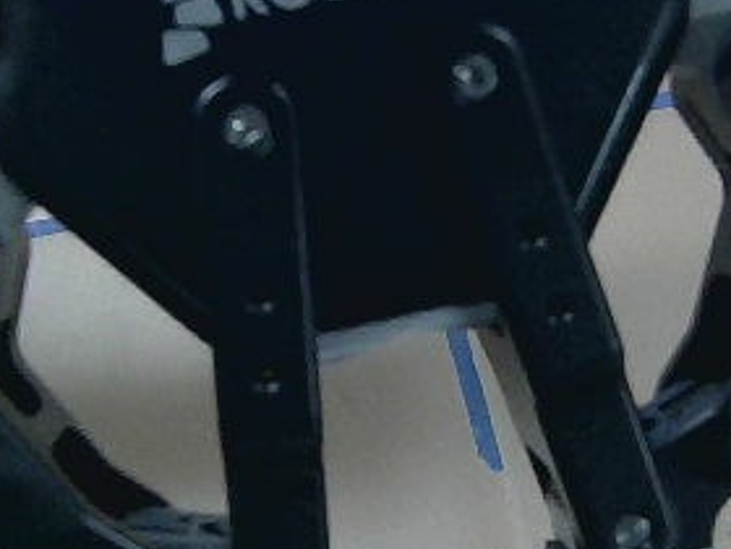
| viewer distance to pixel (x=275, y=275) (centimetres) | 14.1 |
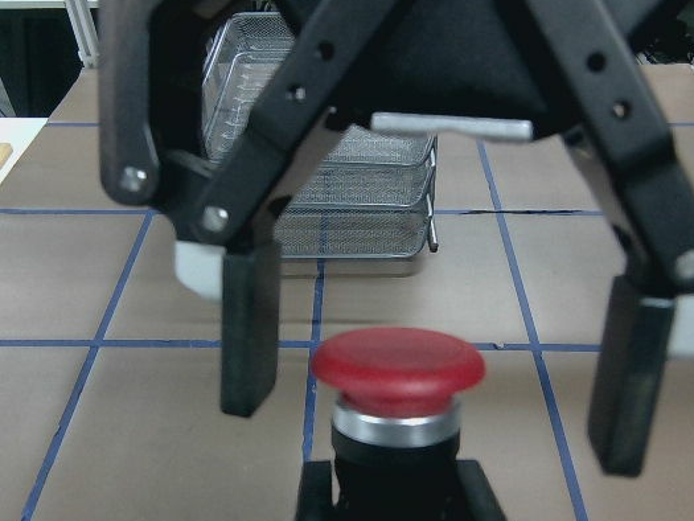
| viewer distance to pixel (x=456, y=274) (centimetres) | 74.8 |
